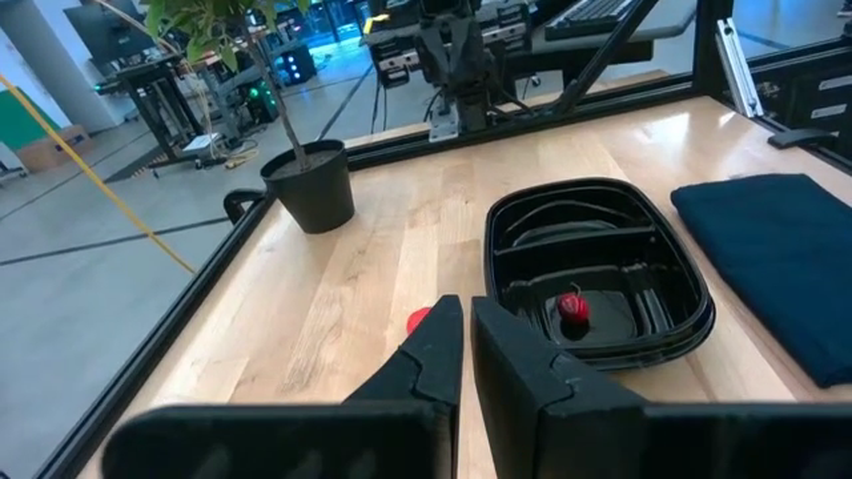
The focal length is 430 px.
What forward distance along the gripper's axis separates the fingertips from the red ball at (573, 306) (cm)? 21.2
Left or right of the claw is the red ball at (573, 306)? right
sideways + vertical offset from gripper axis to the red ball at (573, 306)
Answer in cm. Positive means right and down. (10.5, 11.1)
